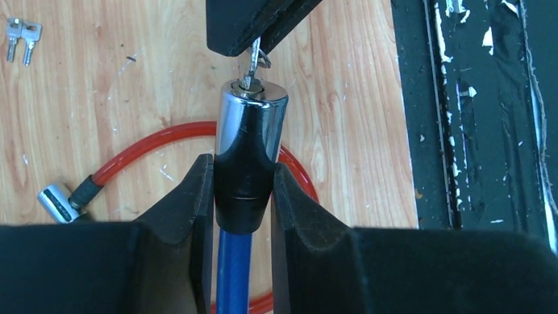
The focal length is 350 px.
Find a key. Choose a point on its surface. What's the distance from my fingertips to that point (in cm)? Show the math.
Where the fingertips would meet: at (248, 167), depth ≈ 14.9 cm
Key: at (31, 29), depth ≈ 33.1 cm
Ahead = object depth - fingertip depth = 33.1 - 14.9 = 18.2 cm
Right of the fingertips ≈ -20.9 cm
Down from the fingertips ≈ -10.9 cm
Distance = sqrt(ahead^2 + right^2 + down^2) = sqrt(18.2^2 + (-20.9)^2 + (-10.9)^2) = 29.8 cm
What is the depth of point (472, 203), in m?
0.276
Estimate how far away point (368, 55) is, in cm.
28.8
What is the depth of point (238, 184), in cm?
12.6
